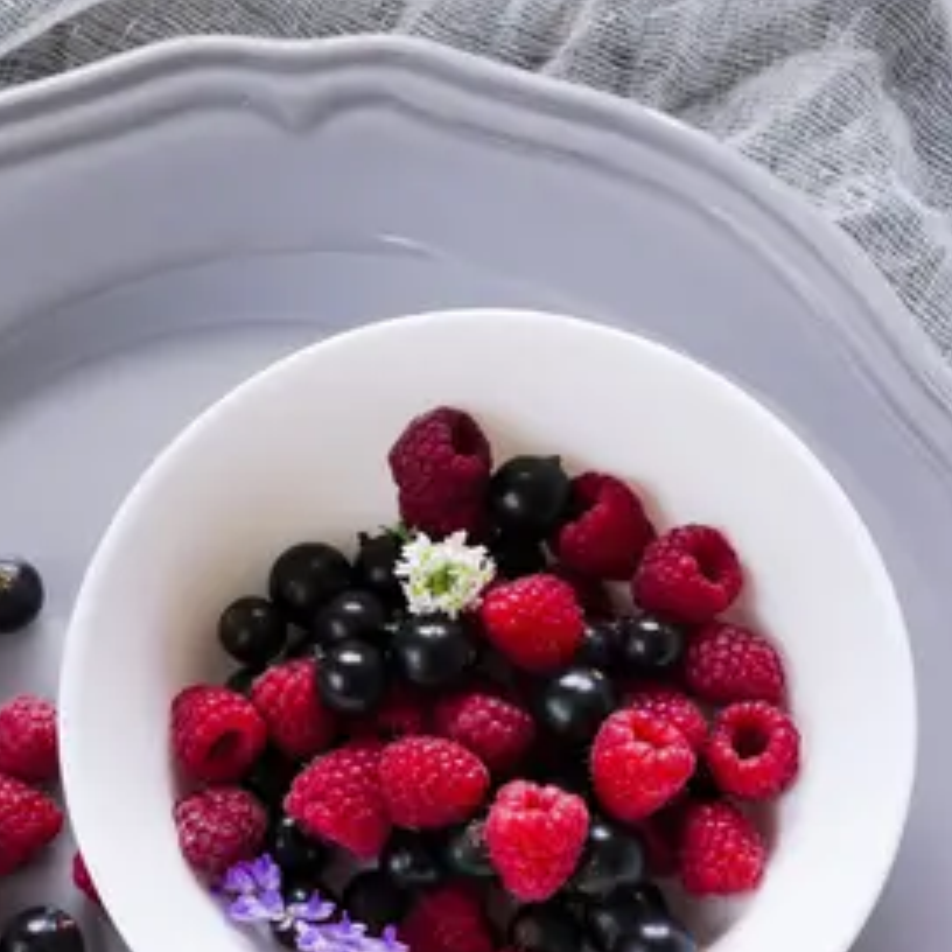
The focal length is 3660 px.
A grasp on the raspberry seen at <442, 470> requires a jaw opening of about 2 centimetres.
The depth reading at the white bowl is 63 centimetres.
